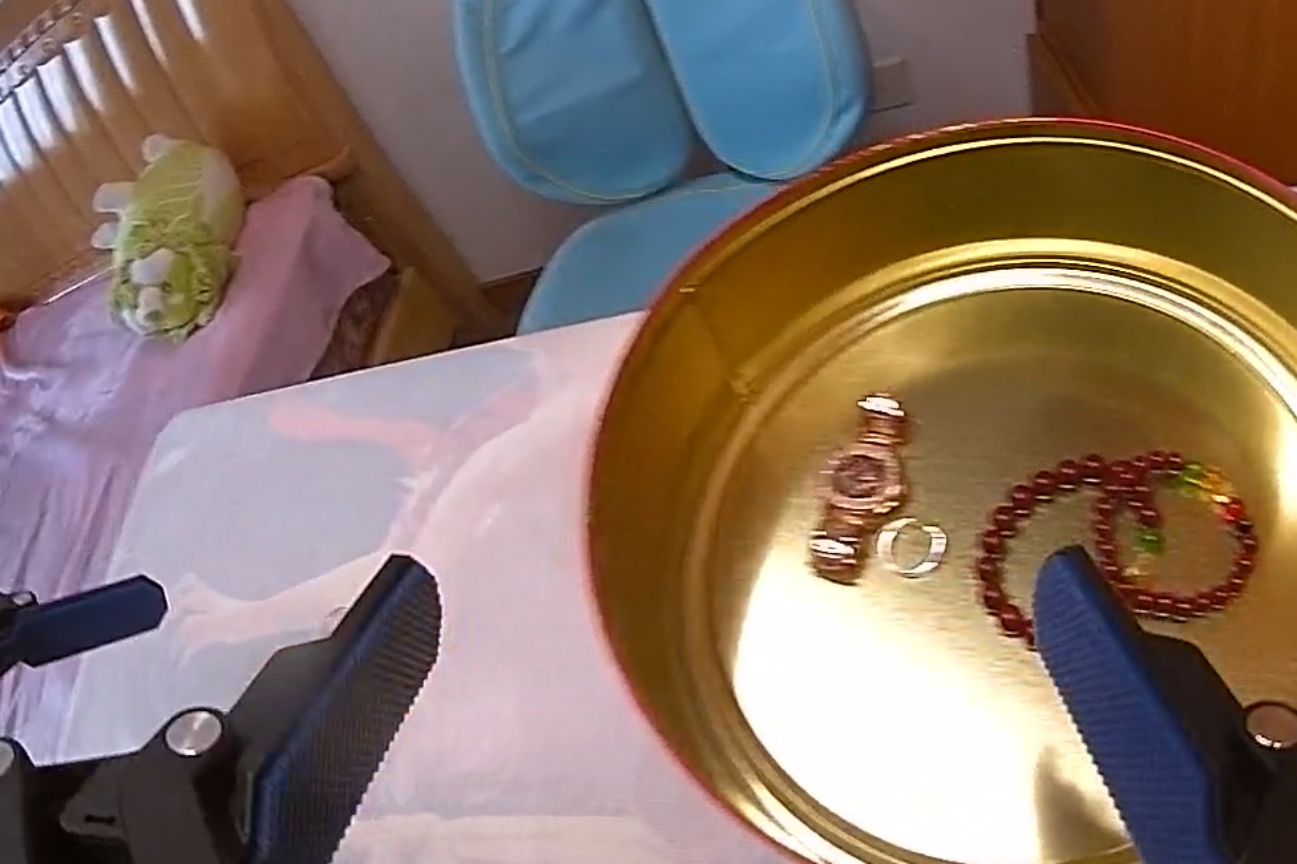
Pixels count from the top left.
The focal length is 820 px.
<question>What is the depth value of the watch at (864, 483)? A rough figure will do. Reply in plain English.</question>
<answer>Looking through the camera, the watch at (864, 483) is about 29 cm away.</answer>
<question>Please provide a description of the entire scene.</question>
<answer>A round container with a shiny golden interior stands on a pale, pink-patterned surface and holds a copper-coloured watch, a silver-coloured ring and dark red beads. Behind it are light blue padded cushions and, to the left, a wooden bed with pink fabric and a green and white plush toy. Black gripper parts with blue pads are visible along the lower part of the view.</answer>
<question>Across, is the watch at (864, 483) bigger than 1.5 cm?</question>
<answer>yes</answer>
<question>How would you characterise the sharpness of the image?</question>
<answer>Slightly soft and blurred.</answer>
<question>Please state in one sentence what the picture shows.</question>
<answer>The picture shows a round, gold-coloured metal container holding a watch, a ring and dark red beaded jewellery, with blue-tipped gripper jaws in the foreground.</answer>
